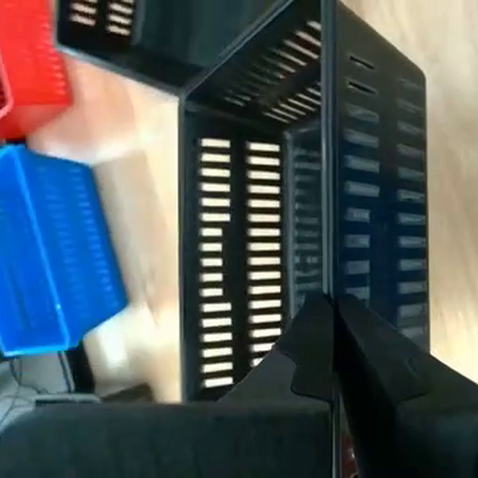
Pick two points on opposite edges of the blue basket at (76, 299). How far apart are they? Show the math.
Real size ≈ 14.9 cm
Edge pixels: (13, 146), (69, 347)
Size in pixels = sqrt((69 - 13)^2 + (347 - 146)^2) = 209 px
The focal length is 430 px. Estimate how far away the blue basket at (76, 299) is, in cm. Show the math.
Depth = focal length * real size / size in pixels = 430 * 14.9 / 209 = 30.7 cm
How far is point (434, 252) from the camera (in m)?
0.217
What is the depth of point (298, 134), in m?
0.200
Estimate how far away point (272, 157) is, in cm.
20.6
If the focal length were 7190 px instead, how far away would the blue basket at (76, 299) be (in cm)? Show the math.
Depth = focal length * real size / size in pixels = 7190 * 14.9 / 209 = 512.6 cm
